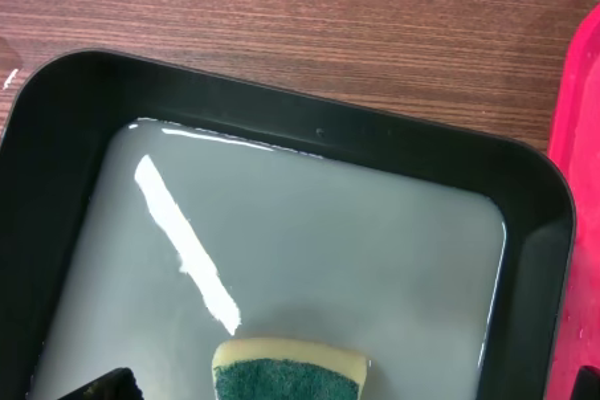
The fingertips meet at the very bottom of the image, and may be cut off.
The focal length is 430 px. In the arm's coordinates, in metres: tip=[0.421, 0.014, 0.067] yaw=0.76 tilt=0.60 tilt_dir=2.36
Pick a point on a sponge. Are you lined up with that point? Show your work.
Sponge: at (290, 382)
Where the gripper would land if lowered vertically: (357, 355)
Offset right in the image ≈ -0.021 m
Offset up in the image ≈ -0.006 m
Image right, in the arm's axes = (cos(yaw), sin(yaw)) = (cos(0.76), sin(0.76)) = (0.725, 0.689)
Image up, in the arm's axes = (-sin(yaw), cos(yaw)) = (-0.689, 0.725)
Move = offset right × image right + offset up × image up = -0.021 × (0.725, 0.689) + (-0.006) × (-0.689, 0.725) = (-0.011, -0.019) m
Target = tip + move = (0.421, 0.014) + (-0.011, -0.019) = (0.410, -0.005) m
Distance to move = √((-0.011)² + (-0.019)²) = 0.022 m
Lined up (within 0.02 m)? 0.022 ≥ 0.02, so no
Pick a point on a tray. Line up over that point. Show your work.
Tray: at (101, 88)
Where the gripper would land if lowered vertically: (357, 355)
Offset right in the image ≈ -0.098 m
Offset up in the image ≈ 0.099 m
Image right, in the arm's axes = (cos(yaw), sin(yaw)) = (cos(0.76), sin(0.76)) = (0.725, 0.689)
Image up, in the arm's axes = (-sin(yaw), cos(yaw)) = (-0.689, 0.725)
Move = offset right × image right + offset up × image up = -0.098 × (0.725, 0.689) + 0.099 × (-0.689, 0.725) = (-0.139, 0.004) m
Target = tip + move = (0.421, 0.014) + (-0.139, 0.004) = (0.282, 0.018) m
Distance to move = √((-0.139)² + 0.004²) = 0.139 m
Already lined up (within 0.02 m)? 0.139 ≥ 0.02, so no
